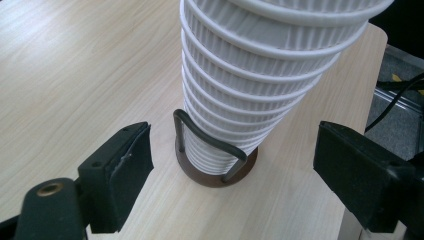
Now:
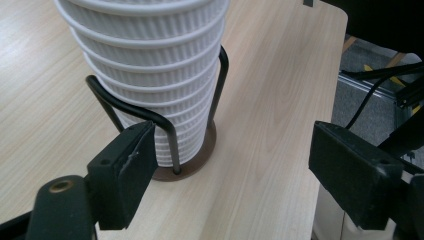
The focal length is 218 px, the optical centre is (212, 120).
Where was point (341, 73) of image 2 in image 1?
hidden
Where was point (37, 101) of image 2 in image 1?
[102, 104]
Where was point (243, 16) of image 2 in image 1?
hidden
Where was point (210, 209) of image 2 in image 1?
[248, 216]
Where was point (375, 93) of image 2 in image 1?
[400, 104]
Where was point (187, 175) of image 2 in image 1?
[231, 183]
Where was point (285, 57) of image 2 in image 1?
[322, 77]
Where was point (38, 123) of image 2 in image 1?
[104, 125]
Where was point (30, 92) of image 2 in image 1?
[96, 95]
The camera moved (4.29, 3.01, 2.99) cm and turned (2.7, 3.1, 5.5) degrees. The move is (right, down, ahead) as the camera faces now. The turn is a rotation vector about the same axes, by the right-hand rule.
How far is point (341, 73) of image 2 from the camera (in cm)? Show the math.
In image 1: hidden, so can't triangulate
Depth by eye ≈ 125.2 cm
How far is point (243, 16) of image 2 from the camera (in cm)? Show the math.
In image 1: hidden, so can't triangulate
Depth by eye ≈ 38.9 cm
